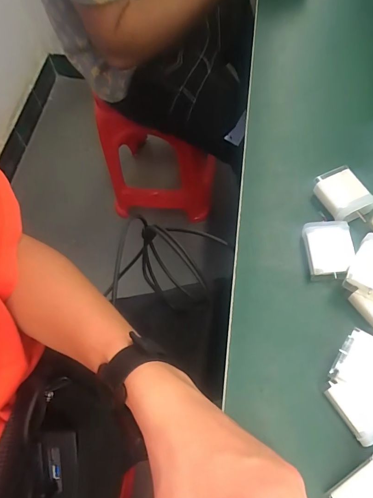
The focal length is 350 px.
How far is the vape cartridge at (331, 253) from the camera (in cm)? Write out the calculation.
Edges: (335, 220), (335, 277)
True size ≈ 5.2 cm
Size in the image = 277 - 220 = 57 px
Distance = focal length · true size / size in the image = 350 · 5.2 / 57 = 31.9 cm
